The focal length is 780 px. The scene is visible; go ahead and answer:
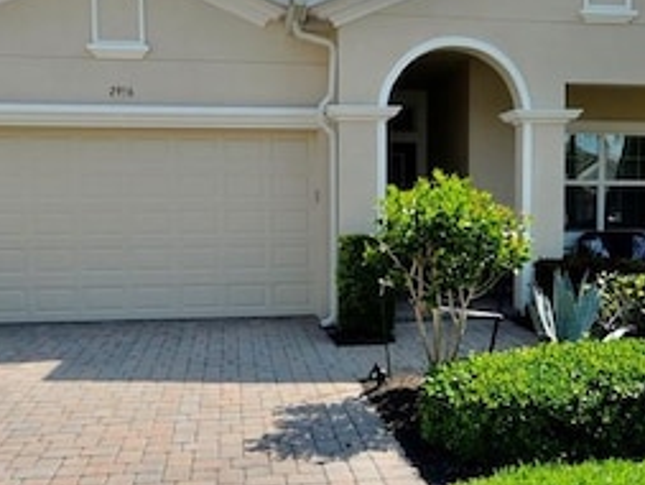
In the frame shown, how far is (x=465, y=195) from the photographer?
6.53 m

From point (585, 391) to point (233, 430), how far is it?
271cm

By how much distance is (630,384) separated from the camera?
5.20 meters

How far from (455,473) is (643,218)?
395 inches

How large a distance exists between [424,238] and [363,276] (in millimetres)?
3047

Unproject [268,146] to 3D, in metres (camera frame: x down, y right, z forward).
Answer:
(-1.35, -0.74, 11.17)

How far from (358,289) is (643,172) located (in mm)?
6915

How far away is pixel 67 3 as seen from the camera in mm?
10787

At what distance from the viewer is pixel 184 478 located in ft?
16.7

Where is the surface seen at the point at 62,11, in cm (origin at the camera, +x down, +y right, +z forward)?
(-309, -347, 1079)

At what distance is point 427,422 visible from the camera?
5392mm

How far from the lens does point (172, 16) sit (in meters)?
10.9

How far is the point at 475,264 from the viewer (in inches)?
256

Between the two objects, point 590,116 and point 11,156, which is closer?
point 11,156

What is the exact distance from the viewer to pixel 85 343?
965 centimetres

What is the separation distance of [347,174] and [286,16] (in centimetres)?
239

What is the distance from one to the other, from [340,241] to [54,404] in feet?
13.4

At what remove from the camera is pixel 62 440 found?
5964 mm

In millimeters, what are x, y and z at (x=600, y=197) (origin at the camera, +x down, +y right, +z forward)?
(-777, 4922, 13447)
